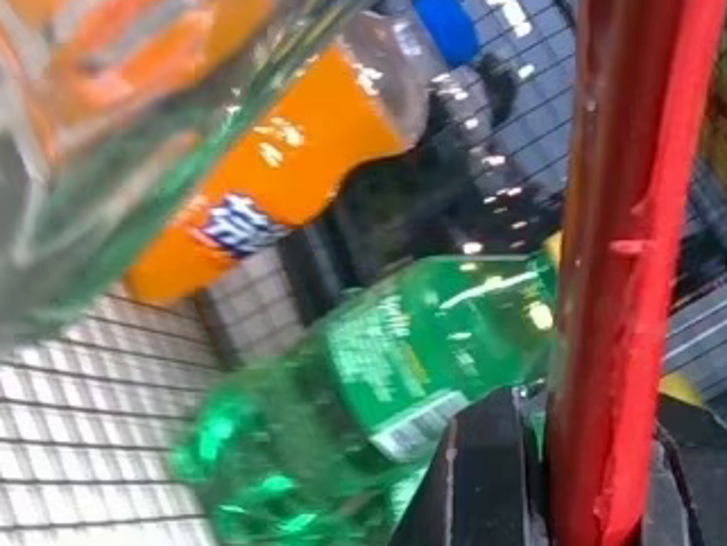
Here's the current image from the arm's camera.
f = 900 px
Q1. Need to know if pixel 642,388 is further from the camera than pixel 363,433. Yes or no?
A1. no

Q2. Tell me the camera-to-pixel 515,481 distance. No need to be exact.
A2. I'd say 0.07 m.

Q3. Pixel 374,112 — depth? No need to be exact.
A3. Around 0.32 m.

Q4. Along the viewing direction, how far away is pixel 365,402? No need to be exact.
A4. The depth is 0.27 m.

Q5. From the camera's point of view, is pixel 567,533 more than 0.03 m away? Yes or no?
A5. yes

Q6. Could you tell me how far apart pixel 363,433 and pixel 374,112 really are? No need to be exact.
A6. Approximately 0.11 m.

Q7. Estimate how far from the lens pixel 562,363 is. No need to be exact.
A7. Estimated at 0.06 m.

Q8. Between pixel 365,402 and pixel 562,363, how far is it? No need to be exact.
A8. Roughly 0.21 m.

